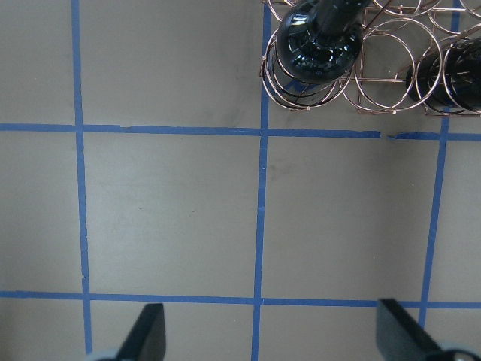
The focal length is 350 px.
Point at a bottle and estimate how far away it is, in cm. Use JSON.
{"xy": [319, 34], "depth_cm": 25.4}
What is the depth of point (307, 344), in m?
0.506
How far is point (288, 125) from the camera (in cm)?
45.5
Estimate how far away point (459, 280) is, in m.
0.487
